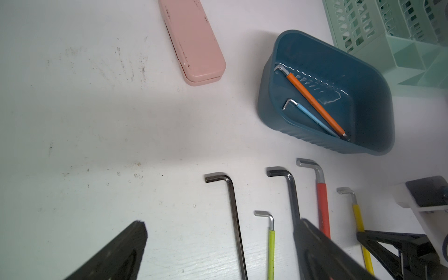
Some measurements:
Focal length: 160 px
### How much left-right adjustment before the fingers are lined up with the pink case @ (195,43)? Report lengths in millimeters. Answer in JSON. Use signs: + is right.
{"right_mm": -42}

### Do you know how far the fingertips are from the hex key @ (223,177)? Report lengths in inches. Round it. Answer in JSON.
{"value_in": 6}

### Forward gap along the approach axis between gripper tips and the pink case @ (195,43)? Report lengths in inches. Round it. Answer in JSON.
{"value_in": 9}

